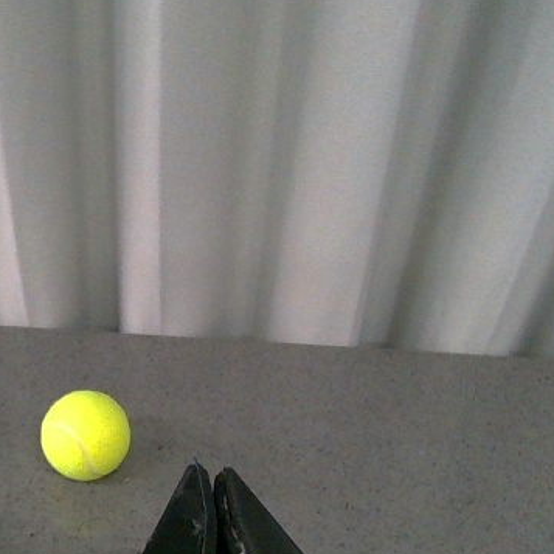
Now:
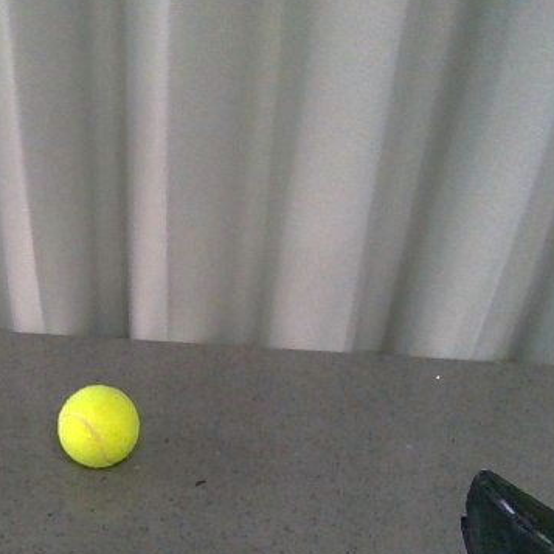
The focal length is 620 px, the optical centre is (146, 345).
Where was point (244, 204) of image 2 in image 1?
[243, 188]
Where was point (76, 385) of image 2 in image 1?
[62, 387]
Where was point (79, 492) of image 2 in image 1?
[65, 509]
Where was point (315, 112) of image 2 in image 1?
[322, 88]
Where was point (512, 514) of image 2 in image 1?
on the gripper
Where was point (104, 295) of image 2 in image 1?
[92, 286]
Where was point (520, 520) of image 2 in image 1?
on the gripper
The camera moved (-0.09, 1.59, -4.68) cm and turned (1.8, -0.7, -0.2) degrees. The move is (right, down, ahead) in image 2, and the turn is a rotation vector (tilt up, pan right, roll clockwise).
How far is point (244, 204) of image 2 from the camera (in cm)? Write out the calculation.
In image 1: (243, 188)
Lens distortion: small
Corrected for the turn = (243, 188) rotated by (-1.8, 0.7, 0.2) degrees = (251, 209)
Shift in x = 251 - 244 = 7 px, too small to triangulate
Estimated depth: about 65.6 cm
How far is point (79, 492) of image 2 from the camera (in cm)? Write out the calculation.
In image 1: (65, 509)
Lens distortion: small
Corrected for the turn = (65, 509) rotated by (-1.8, 0.7, 0.2) degrees = (71, 529)
Shift in y = 529 - 492 = 37 px
Pixels from centre = 529 - 345 = 184 px
Depth = (focal length * move down - pixels from centre * move ahead) / shift = (620 * 1.59 - 184 * (-4.68)) / 37 = (985.8 - (-861.12)) / 37 = 1846.92 / 37 = 49.9 cm
